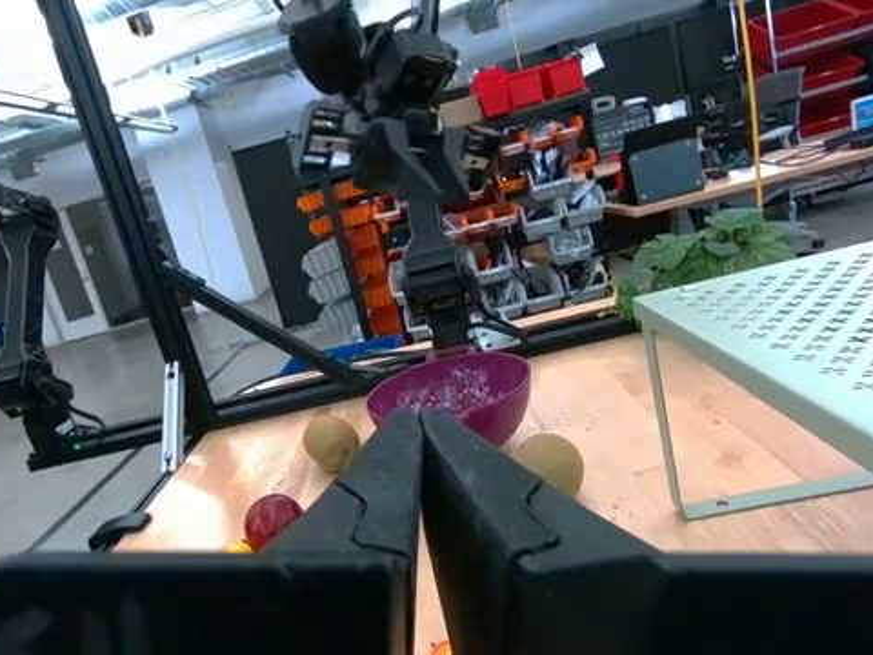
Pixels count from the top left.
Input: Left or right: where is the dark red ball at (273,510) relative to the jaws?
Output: left
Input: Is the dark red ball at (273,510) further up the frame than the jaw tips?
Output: no
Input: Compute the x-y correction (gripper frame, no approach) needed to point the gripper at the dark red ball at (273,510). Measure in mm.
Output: left 76 millimetres / down 235 millimetres
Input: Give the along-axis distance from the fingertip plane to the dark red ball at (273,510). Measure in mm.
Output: 286 millimetres
